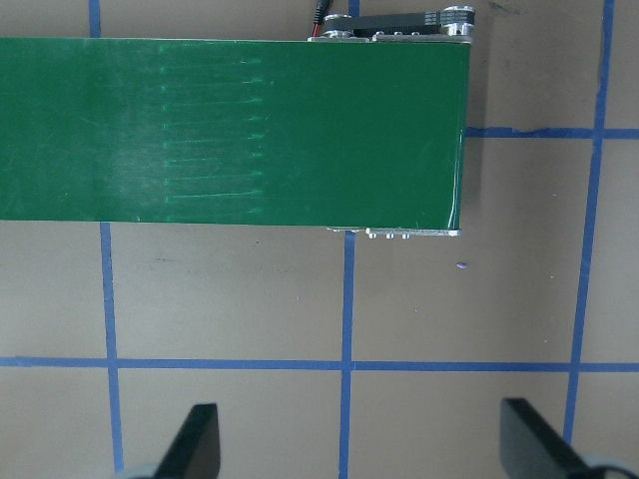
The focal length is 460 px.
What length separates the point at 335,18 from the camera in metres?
0.39

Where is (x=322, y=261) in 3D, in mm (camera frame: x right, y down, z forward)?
(-1, 23, 469)

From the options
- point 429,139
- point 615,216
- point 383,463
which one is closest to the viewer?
point 429,139

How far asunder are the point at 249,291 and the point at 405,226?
0.18 m

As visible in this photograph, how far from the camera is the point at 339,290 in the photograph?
47.4cm

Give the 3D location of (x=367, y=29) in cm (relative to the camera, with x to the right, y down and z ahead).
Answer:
(3.7, -17.3, 38.0)

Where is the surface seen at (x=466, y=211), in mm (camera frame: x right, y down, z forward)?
(143, -28, 460)

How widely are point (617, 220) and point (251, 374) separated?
40.7 cm

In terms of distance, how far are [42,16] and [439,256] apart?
1.464 feet

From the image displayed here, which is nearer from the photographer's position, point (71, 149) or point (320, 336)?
point (71, 149)

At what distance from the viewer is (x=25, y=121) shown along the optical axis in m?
0.38

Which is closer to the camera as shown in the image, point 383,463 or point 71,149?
point 71,149

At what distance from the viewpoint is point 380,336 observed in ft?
1.58

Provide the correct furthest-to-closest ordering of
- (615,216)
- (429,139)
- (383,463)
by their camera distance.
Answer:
(383,463), (615,216), (429,139)

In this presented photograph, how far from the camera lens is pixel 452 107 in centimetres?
37.6

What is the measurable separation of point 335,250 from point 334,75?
17.3 cm

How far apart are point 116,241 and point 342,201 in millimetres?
242

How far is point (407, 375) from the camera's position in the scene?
1.604ft

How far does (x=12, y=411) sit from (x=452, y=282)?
49.2 cm

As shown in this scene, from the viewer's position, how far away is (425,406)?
494mm

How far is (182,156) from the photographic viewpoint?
0.38 meters

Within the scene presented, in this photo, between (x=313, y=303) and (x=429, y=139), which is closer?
(x=429, y=139)

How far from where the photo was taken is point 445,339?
1.582ft
